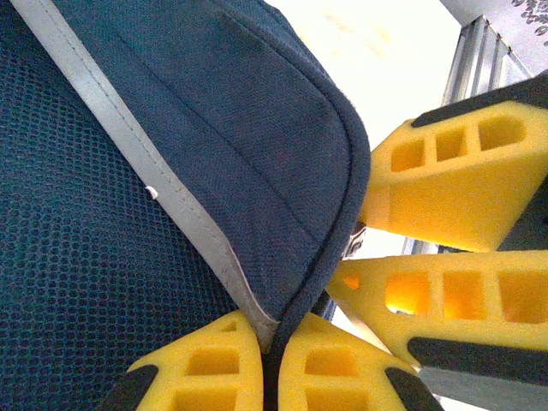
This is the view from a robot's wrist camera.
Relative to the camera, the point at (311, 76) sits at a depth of 9.2 centimeters.
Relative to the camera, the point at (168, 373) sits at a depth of 6.2 centimeters.
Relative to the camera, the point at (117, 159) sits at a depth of 10.6 centimeters.
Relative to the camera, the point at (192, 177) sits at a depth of 10.1 centimeters.
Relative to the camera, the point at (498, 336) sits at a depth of 6.4 centimeters.
